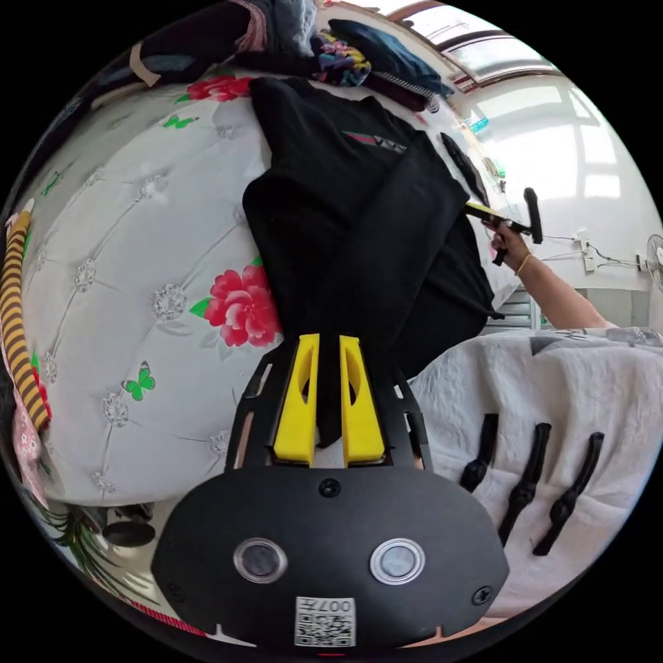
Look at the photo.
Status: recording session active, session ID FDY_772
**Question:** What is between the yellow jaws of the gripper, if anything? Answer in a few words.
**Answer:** Part of a black garment

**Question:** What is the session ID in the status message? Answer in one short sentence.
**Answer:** The session ID is FDY_772.

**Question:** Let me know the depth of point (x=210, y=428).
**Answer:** 15.3cm

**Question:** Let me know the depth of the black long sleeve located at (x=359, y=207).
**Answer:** 21.3cm

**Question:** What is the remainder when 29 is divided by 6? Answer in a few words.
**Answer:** The remainder is 5

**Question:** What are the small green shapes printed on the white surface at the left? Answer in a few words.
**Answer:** Green butterflies

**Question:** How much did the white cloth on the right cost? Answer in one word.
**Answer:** Unknown

